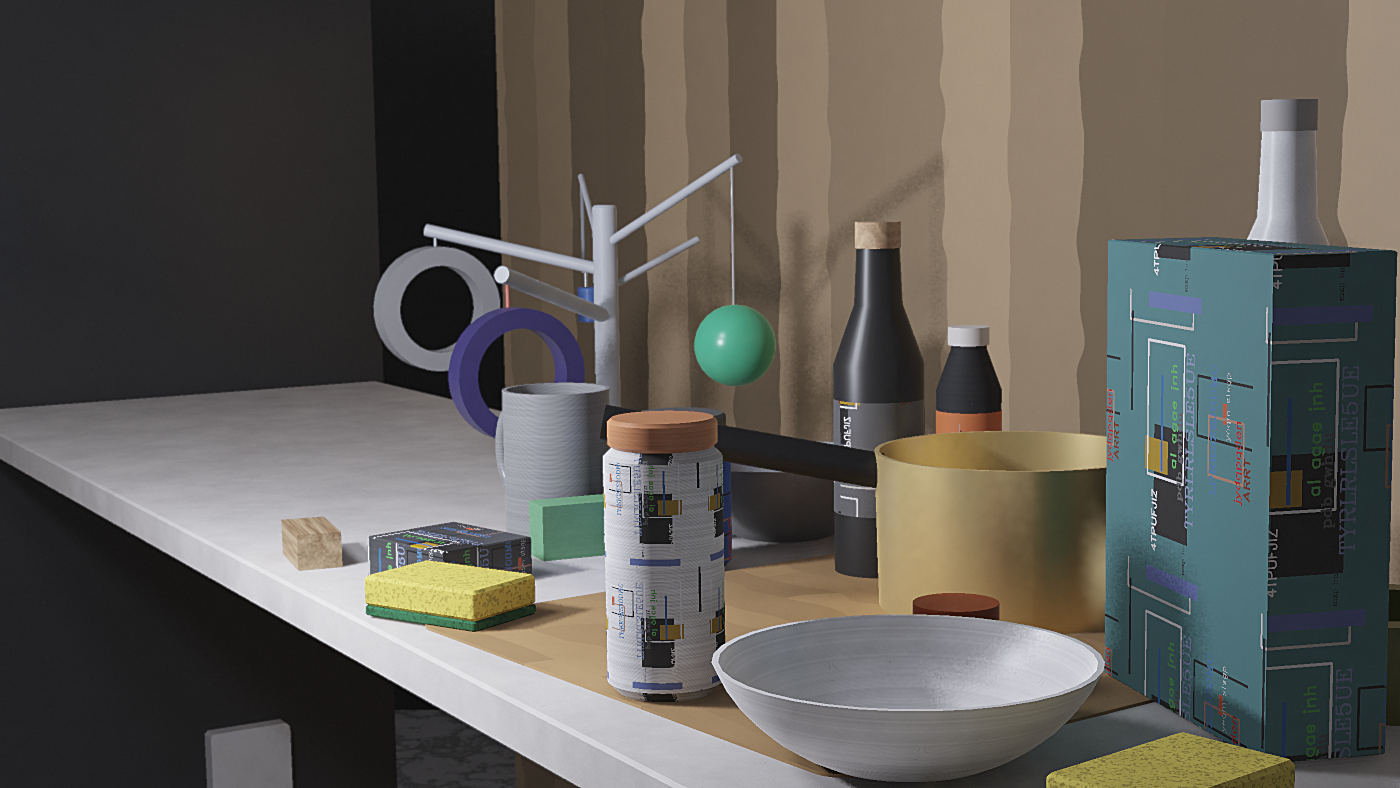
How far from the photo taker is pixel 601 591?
1305 mm

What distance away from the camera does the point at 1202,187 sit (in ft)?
5.104

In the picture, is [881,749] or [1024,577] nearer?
[881,749]

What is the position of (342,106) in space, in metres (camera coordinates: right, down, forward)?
(-0.442, -0.355, 2.508)

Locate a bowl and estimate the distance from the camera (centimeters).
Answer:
[908, 679], 99.9 centimeters

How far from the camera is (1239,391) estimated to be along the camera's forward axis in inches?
36.15

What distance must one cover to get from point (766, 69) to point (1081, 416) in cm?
57.4

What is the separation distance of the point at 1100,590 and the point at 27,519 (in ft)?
5.132

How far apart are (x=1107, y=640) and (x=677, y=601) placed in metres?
0.232

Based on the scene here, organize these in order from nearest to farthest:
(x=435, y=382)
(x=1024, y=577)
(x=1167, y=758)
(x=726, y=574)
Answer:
(x=1167, y=758) → (x=1024, y=577) → (x=726, y=574) → (x=435, y=382)

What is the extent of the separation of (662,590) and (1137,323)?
27.3 centimetres

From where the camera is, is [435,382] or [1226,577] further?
[435,382]

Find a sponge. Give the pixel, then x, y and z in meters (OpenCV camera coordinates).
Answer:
(450, 595), at (-0.147, 0.119, 1.197)

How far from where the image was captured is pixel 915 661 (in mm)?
1005

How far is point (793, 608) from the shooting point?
1.240 m

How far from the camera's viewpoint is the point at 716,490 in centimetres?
103.0

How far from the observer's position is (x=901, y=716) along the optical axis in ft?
2.769

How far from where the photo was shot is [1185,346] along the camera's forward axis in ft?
3.175

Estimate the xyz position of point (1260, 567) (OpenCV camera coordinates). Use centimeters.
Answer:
(25.0, 7.8, 90.6)
